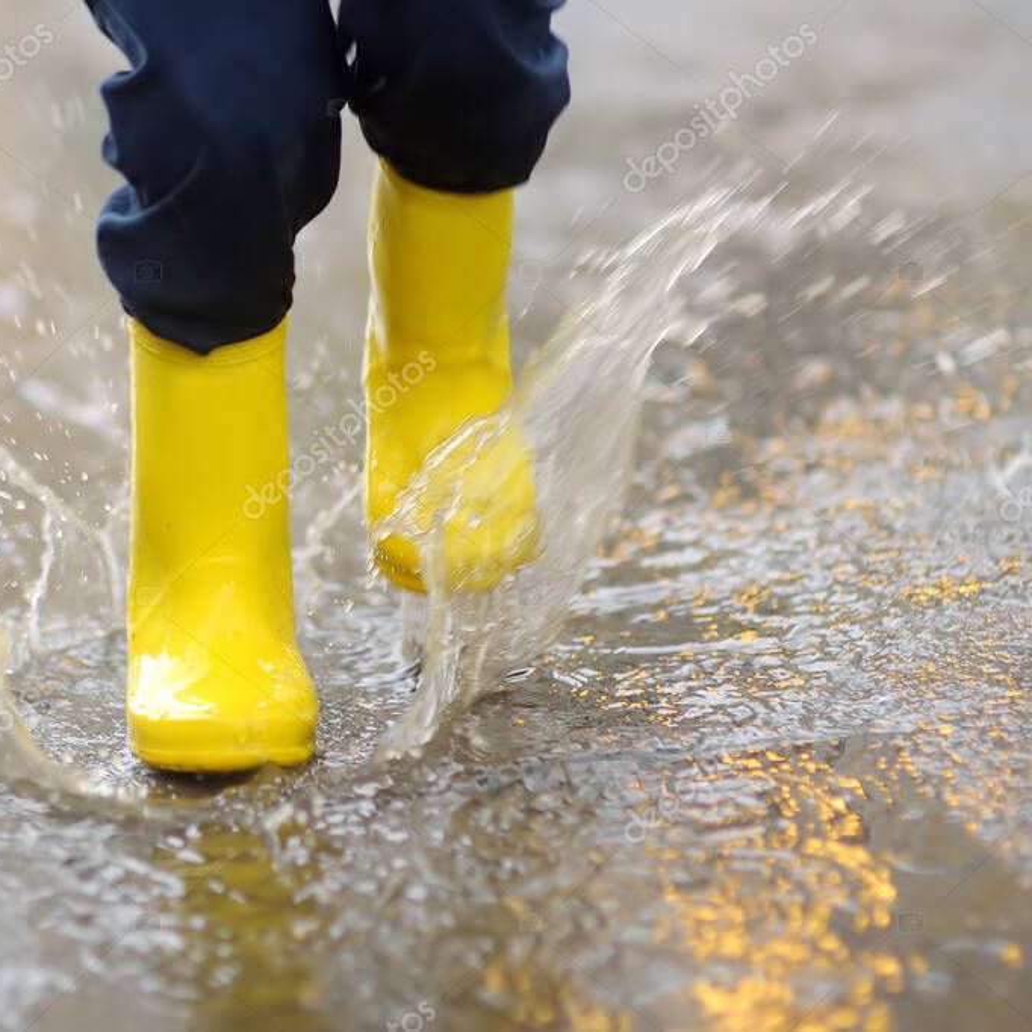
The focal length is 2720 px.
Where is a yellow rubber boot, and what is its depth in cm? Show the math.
Pixel: (212, 562)
Opposite edges: (203, 357), (221, 769)
Apparent span = sqrt((221 - 203)^2 + (769 - 357)^2) = 412 px
Physical span ≈ 20.0 cm
Depth = focal length * physical span / apparent span = 2720 * 20.0 / 412 = 132.0 cm
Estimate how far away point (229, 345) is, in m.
1.300
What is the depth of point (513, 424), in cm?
138.9
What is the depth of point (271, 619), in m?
1.335
